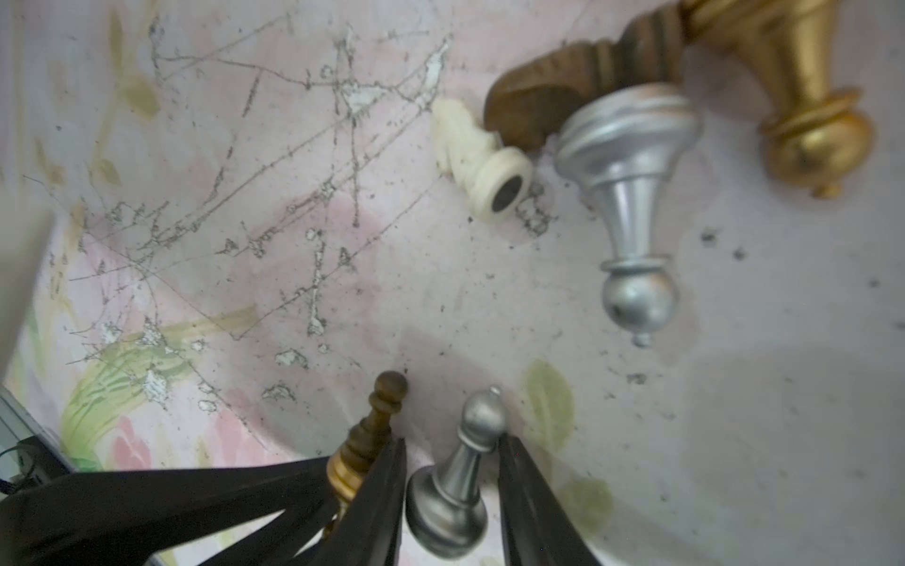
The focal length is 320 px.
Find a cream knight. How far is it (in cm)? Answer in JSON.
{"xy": [477, 157], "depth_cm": 7.5}
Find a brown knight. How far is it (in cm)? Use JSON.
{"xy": [538, 98], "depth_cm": 6.6}
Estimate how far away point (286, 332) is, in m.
0.13
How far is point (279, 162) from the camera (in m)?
0.12
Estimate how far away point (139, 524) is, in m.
0.08
